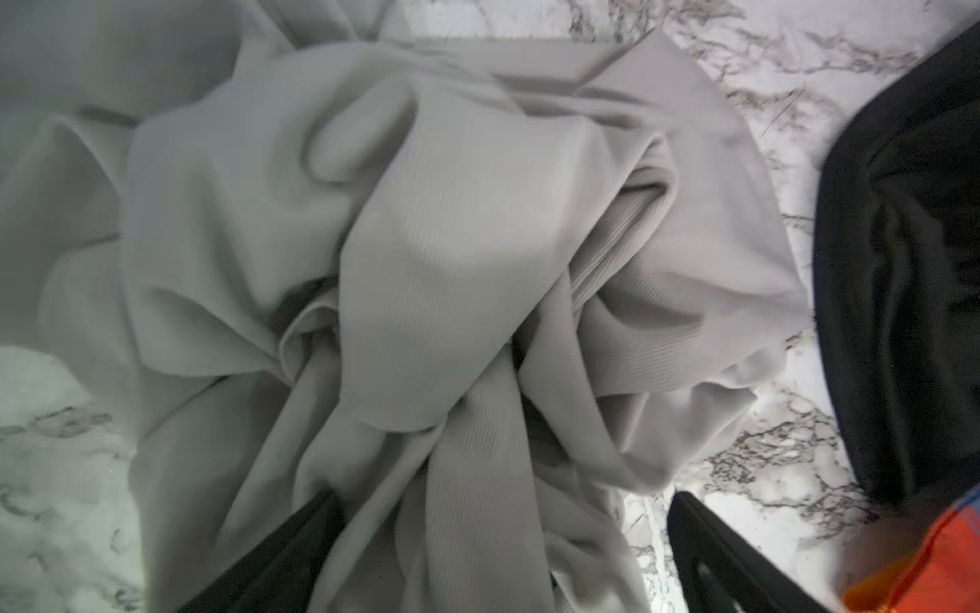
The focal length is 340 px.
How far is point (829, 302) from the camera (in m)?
0.183
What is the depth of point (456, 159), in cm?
9.0
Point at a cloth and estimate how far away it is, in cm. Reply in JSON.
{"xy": [896, 239], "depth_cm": 16.6}
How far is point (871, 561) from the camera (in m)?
0.178
